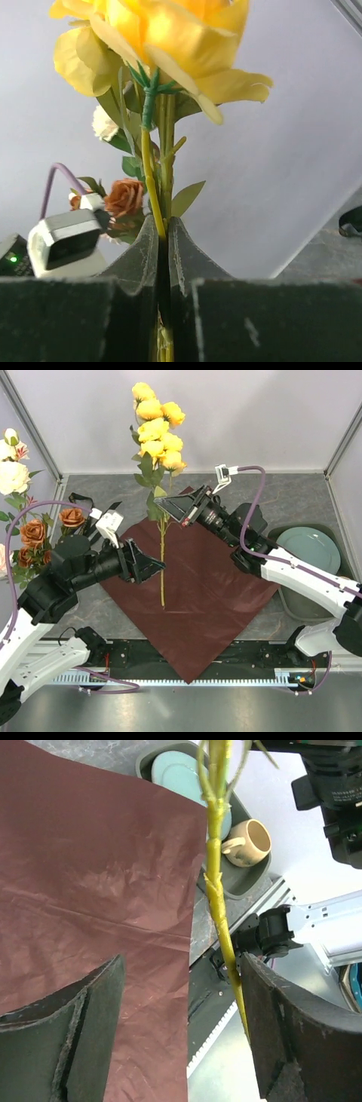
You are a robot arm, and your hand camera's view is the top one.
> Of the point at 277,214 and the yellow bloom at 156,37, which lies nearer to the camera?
The yellow bloom at 156,37.
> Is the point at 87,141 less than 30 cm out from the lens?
No.
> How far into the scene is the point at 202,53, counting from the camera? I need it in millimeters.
About 99 mm.
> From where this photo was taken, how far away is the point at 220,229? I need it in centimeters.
About 73.3 cm.
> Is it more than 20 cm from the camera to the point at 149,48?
No.
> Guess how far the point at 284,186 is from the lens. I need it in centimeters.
About 72.5 cm.
